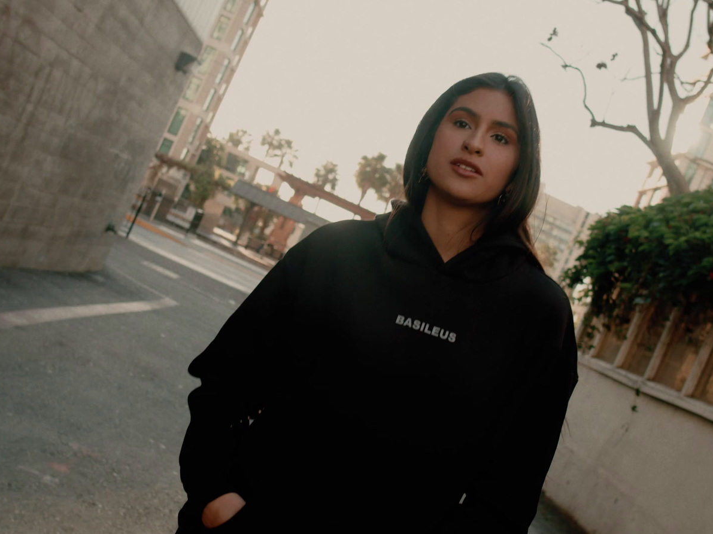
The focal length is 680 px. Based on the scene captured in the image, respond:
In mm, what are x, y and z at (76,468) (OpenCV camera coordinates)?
(-1465, 1058, 3594)

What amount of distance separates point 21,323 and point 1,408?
2247 mm

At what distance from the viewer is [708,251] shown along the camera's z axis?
6.28m

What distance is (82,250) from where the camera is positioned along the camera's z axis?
983 cm

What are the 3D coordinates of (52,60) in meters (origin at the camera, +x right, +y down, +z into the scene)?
(-3.10, -2.11, 7.00)

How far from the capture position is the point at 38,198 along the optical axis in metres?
8.09

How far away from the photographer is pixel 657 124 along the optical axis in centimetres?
1045

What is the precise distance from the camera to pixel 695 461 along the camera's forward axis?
5798mm

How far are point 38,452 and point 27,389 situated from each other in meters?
1.02

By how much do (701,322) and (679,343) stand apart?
428 millimetres

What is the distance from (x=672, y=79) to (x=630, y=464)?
662 cm

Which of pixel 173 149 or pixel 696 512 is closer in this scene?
pixel 696 512

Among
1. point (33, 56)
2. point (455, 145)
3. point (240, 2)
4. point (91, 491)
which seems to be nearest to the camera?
point (455, 145)

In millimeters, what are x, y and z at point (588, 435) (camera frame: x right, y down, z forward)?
(2667, 1942, 7699)

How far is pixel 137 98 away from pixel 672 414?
7734mm

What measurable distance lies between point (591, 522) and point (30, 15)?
733cm

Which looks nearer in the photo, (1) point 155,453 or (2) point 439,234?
(2) point 439,234

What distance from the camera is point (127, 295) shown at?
380 inches

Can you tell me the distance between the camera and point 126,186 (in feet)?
34.4

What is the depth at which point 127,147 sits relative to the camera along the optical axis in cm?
985

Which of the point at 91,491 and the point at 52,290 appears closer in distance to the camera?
the point at 91,491

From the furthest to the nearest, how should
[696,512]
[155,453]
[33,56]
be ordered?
[33,56] → [696,512] → [155,453]

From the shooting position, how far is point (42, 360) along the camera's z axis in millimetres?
5189
